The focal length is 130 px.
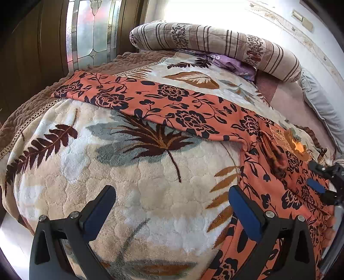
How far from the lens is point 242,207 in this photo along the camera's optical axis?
0.265 ft

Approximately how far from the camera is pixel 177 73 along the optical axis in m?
0.37

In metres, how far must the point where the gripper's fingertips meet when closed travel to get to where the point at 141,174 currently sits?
0.04

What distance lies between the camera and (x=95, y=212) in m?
0.07

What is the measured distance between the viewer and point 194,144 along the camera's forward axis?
7.47 inches

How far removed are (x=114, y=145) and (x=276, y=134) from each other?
39.3 centimetres

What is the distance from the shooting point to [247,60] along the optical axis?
1.196 ft

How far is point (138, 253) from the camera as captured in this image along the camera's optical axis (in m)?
0.09

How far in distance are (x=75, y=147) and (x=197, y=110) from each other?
21.4 cm

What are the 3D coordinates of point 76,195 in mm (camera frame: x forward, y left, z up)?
(108, 103, -51)

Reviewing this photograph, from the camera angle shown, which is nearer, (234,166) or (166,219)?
(166,219)

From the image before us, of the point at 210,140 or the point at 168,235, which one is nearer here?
the point at 168,235

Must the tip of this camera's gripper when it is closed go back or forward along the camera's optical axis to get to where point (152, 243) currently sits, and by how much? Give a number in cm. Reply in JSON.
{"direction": "back", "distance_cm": 3.1}

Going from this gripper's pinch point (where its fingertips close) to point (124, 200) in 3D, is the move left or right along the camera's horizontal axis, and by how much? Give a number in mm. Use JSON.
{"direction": "left", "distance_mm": 48}

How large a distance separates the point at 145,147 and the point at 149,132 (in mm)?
29

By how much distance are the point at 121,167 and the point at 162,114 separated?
4.33 inches

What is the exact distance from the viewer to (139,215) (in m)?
0.12

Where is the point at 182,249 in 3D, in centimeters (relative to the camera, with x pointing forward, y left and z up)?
(10.0, -1.0, -9.7)

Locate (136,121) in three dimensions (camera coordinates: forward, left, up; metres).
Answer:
(0.191, 0.052, 0.040)

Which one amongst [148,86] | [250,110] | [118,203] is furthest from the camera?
[250,110]

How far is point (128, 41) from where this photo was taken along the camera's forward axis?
0.63 meters

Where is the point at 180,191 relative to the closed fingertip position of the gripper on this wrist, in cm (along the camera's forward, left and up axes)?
(1.0, -1.0, -1.3)

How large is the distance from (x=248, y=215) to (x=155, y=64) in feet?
1.53

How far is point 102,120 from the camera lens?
17.3 centimetres

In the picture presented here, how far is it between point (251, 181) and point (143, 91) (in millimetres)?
252

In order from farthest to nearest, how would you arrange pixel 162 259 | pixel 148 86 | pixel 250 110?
pixel 250 110, pixel 148 86, pixel 162 259
